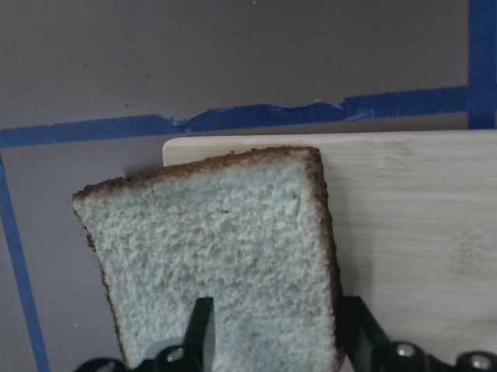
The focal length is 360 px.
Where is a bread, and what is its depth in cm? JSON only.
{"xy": [231, 229], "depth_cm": 14.2}
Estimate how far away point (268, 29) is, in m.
0.150
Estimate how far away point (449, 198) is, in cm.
13.9
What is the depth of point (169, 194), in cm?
14.4
